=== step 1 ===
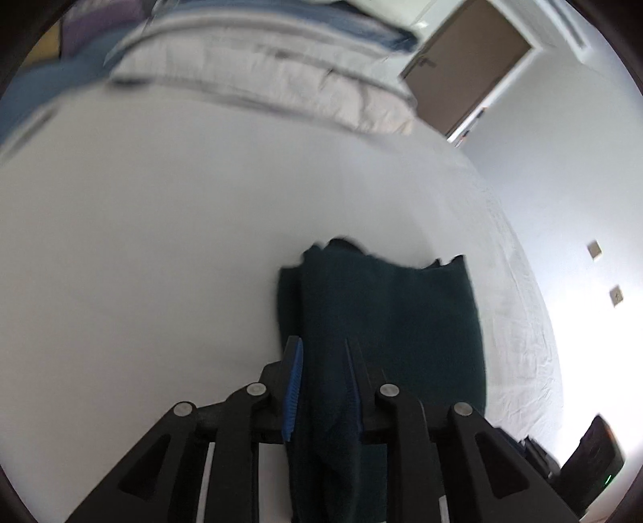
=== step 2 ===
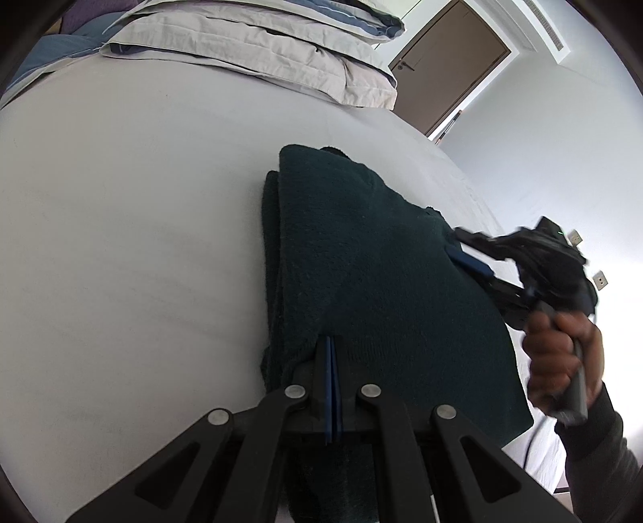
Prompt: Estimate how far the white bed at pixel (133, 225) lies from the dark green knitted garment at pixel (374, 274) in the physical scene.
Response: 0.155 meters

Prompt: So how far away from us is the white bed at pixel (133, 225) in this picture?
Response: 0.112 meters

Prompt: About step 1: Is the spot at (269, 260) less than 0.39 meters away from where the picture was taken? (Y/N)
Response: Y

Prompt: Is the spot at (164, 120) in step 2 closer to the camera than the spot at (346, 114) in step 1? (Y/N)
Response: Y

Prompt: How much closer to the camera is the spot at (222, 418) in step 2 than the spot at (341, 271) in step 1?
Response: 0.167 meters

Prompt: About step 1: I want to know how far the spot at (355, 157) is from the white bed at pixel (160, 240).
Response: 0.382 meters

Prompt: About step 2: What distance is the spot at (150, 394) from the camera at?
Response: 0.078 meters

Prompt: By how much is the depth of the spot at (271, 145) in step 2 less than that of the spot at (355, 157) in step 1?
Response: 0.202 meters

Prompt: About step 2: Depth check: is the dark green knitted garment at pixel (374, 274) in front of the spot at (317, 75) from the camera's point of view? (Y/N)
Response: Y

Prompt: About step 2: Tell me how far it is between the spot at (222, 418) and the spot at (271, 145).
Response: 0.255 meters

